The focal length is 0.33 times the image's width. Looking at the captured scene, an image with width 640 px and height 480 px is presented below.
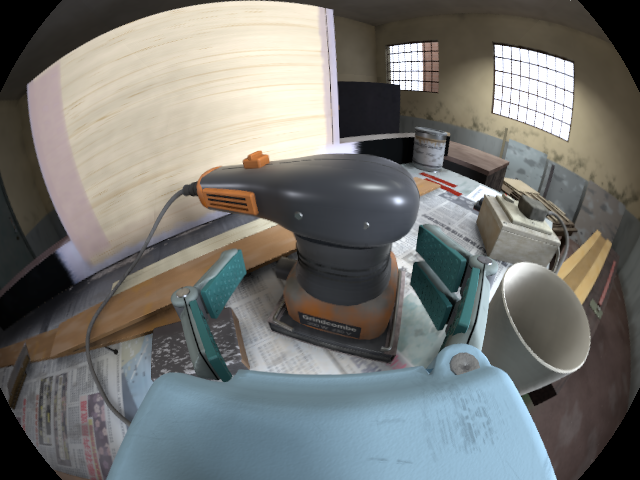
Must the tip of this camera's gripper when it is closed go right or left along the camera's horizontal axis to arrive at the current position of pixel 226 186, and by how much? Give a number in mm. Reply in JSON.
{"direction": "left", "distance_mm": 73}

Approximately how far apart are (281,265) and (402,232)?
11.9 cm

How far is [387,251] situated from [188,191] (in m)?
0.187

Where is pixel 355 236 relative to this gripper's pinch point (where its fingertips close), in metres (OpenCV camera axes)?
(0.013, -0.016, -0.021)

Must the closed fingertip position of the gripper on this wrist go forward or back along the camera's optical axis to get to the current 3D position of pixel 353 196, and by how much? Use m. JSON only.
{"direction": "back", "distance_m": 0.032}

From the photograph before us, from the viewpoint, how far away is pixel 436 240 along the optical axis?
0.100 m

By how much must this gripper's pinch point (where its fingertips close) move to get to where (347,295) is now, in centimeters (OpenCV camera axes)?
(1.3, 2.3, 0.8)

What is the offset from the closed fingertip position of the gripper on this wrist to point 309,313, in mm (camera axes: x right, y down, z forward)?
(-14, 42, 24)

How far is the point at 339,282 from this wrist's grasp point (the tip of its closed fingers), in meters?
0.017

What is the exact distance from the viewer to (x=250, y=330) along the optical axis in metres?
0.186

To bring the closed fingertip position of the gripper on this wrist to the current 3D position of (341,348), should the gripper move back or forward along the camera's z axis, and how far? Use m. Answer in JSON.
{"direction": "forward", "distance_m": 0.030}

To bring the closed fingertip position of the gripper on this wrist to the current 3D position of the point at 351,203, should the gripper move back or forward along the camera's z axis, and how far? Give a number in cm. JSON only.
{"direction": "back", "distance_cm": 3.1}

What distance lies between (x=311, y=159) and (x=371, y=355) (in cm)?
15.5

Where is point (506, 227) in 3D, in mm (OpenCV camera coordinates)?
(246, -16, 203)

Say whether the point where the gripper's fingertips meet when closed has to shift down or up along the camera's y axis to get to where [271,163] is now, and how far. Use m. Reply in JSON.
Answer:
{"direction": "up", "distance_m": 0.068}

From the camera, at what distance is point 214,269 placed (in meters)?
0.106

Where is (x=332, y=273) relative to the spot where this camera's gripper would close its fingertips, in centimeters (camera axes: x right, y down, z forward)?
(0.2, 0.7, 0.3)

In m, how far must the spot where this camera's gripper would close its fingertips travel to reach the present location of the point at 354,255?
0.018

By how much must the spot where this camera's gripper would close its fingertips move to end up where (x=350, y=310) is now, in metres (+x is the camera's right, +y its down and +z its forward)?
(0.015, 0.035, 0.011)

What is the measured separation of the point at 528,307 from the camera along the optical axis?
0.109 metres
